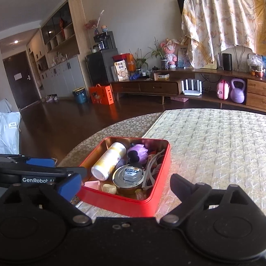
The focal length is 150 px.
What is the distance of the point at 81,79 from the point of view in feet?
9.288

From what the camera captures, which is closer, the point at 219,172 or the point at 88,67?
the point at 219,172

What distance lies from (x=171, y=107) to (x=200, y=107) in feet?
1.272

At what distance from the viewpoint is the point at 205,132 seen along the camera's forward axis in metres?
0.471

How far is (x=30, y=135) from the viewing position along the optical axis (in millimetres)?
2128

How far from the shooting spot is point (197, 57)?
1600mm

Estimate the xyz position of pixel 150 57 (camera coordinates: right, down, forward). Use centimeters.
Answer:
(27.1, -113.6, 209.5)

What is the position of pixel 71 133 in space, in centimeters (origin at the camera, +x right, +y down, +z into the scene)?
(-79.3, -0.1, 185.2)

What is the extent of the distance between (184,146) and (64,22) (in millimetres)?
3473

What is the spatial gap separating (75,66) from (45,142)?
5.825 ft

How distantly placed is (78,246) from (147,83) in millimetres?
2092

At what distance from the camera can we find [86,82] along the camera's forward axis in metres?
2.818

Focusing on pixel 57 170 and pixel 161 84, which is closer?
pixel 57 170

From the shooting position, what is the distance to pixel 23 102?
412.1 centimetres

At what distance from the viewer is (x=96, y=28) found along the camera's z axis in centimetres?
224.6

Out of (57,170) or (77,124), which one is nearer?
(57,170)

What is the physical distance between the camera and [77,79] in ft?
9.582

